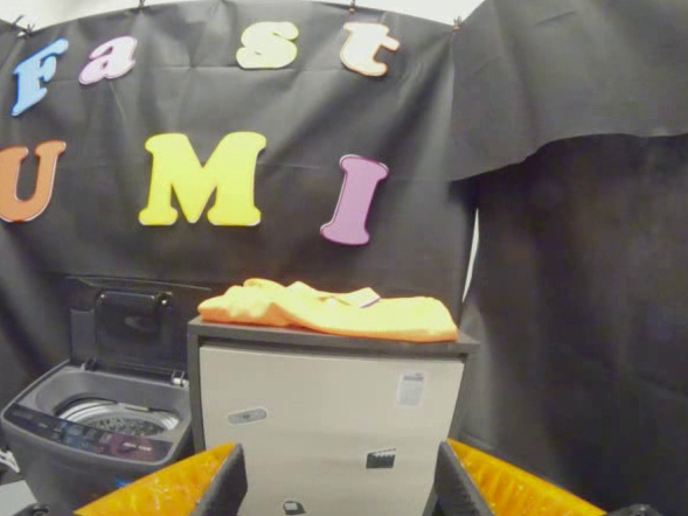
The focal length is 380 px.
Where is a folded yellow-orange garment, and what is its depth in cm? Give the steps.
Position in the image: (331, 309)
Opposite edges: (207, 299), (453, 320)
Size in the image = sqrt((453 - 207)^2 + (320 - 299)^2) = 247 px
Real size: about 34.5 cm
Depth = focal length * real size / size in the image = 380 * 34.5 / 247 = 53.1 cm
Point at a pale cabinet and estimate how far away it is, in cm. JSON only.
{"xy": [328, 460], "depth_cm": 53.6}
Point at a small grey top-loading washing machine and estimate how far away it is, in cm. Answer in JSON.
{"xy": [97, 439], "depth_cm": 48.3}
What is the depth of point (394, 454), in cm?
54.5
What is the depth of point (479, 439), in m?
0.958
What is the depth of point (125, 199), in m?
0.925
